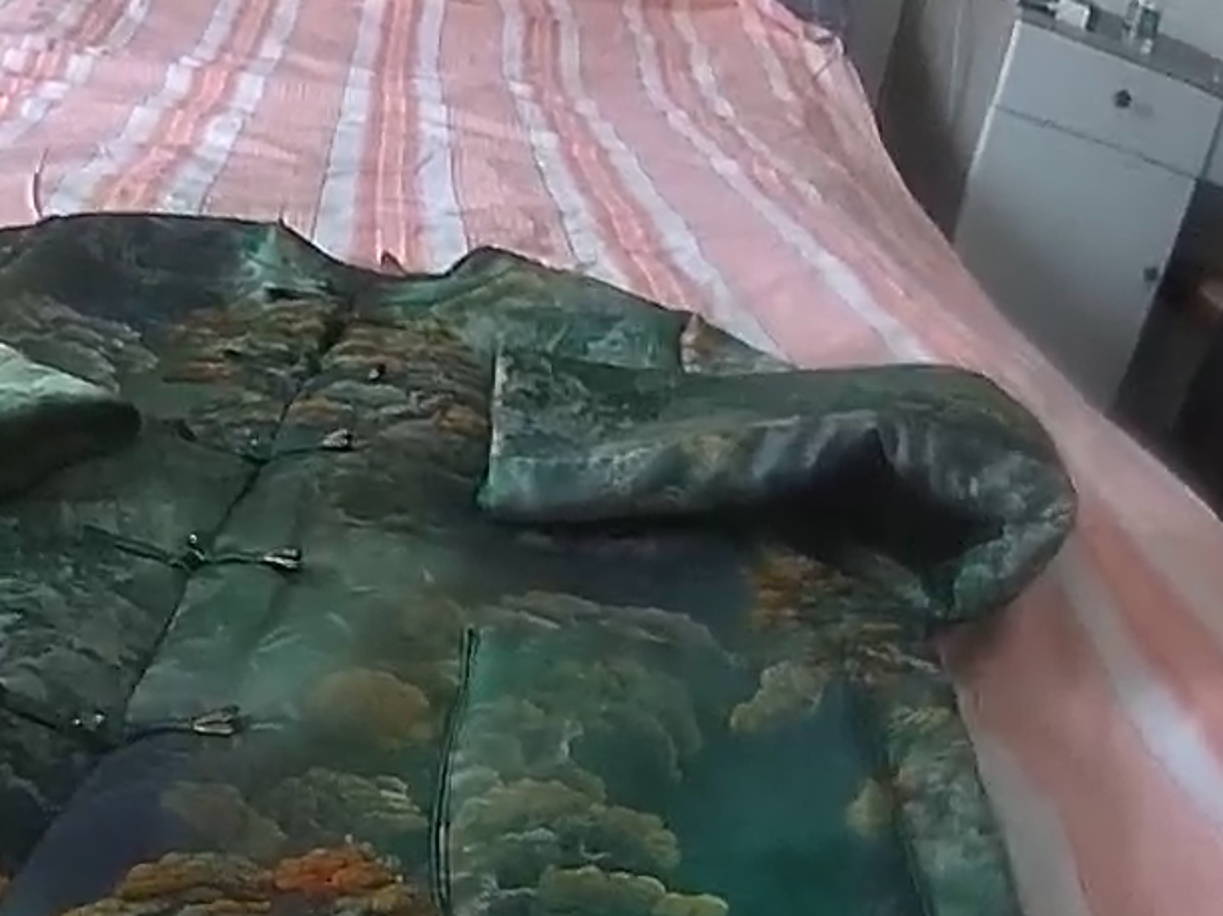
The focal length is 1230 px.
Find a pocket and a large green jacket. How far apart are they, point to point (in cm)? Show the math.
Pocket: at (664, 818), depth ≈ 32.0 cm
Large green jacket: at (385, 736), depth ≈ 33.4 cm
Difference across the image ≈ 7.7 cm
Depth difference = 33.4 − 32.0 = 1.4 cm
Distance = √(difference across the image² + depth difference²) = √(7.7² + 1.4²) = 7.8 cm
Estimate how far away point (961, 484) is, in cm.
42.4
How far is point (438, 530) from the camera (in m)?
0.442
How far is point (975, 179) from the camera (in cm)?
170.7
